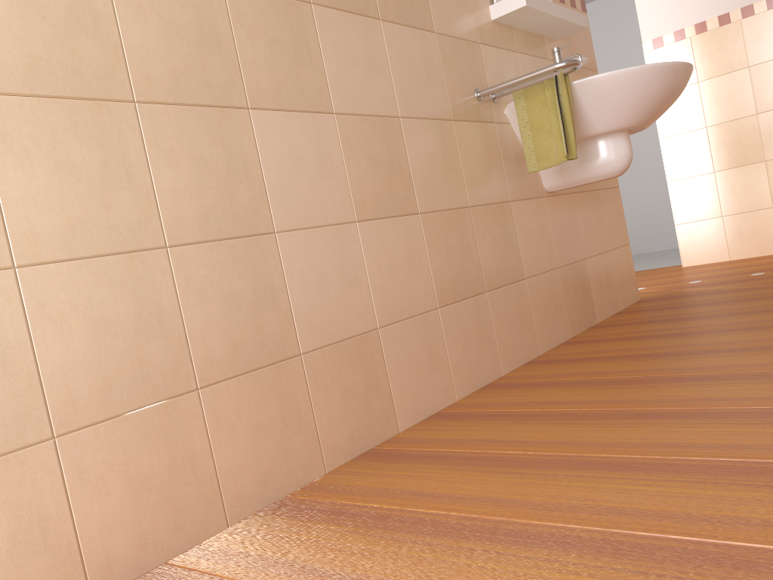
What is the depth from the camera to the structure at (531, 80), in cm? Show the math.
Edges: (477, 98), (587, 59)
Actual size parallel to the image plane ≈ 37.0 cm
Size in the image = √((587 - 477)² + (98 - 59)²) = 117 px
Focal length ≈ 670 px
Distance from the camera = focal length × actual size / size in the image = 670 × 37.0 / 117 = 211.9 cm
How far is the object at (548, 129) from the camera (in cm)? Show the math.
Edges: (539, 82), (556, 165)
Actual size parallel to the image plane ≈ 27.2 cm
Size in the image = √((556 - 539)² + (165 - 82)²) = 85 px
Distance from the camera = focal length × actual size / size in the image = 670 × 27.2 / 85 = 214.4 cm
